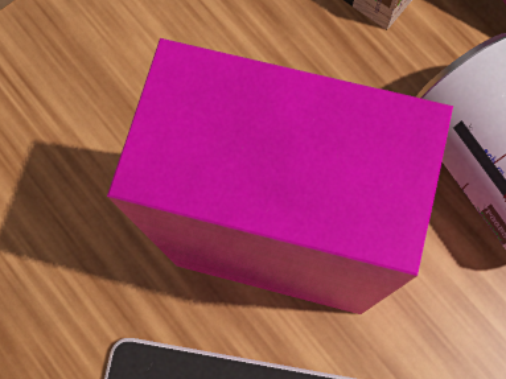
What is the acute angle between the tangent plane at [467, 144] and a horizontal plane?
58°

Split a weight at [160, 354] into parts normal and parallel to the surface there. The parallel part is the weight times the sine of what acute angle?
1°

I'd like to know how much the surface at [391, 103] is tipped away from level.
0°

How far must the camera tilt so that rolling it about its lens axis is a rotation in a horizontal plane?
16°

